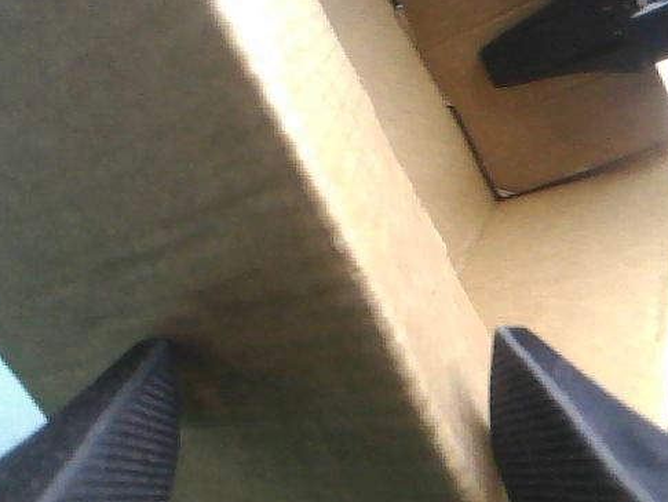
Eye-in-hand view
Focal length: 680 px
Question: How far is the spot at pixel (218,188) located from the spot at pixel (587,417)? Give it in millimetres. Return JSON.
Answer: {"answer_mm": 59}

Question: the depth at the spot at pixel (587,417)? Give it in millimetres. Return JSON.
Answer: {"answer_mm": 88}

Question: Check whether the distance from the camera to the spot at pixel (249,82) is below 44 millimeters. Return JSON.
Answer: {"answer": false}

Question: Less than 220 millimeters from the camera: is that where the spot at pixel (343,185) is? Return JSON.
Answer: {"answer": true}

Question: quick q: the spot at pixel (218,188) farther from cam than the spot at pixel (251,436)? Return JSON.
Answer: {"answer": false}

Question: Less than 60 millimeters from the camera: is that where the spot at pixel (599,393) is? Return JSON.
Answer: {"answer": false}

Question: From the camera, how far is the spot at pixel (420,348)? Give it in millimetres. Return JSON.
Answer: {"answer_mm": 111}

Question: How far are the spot at pixel (251,436) and the spot at pixel (599,393) from each other? Give it in millimetres. Return JSON.
Answer: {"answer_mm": 60}

